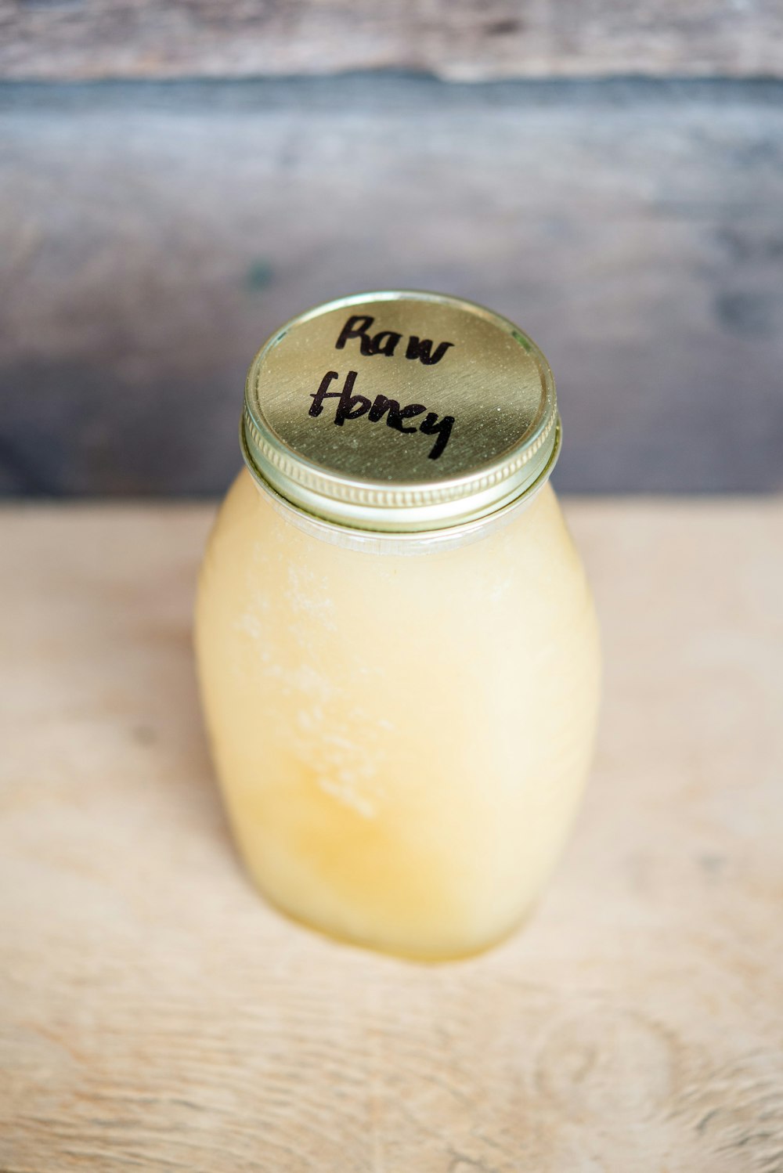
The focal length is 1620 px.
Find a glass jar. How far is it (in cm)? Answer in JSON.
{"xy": [398, 629], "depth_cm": 37.4}
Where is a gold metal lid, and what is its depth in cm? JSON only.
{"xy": [401, 412], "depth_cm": 37.1}
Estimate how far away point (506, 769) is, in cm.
40.0
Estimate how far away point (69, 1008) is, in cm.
44.4
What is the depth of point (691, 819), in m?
0.492
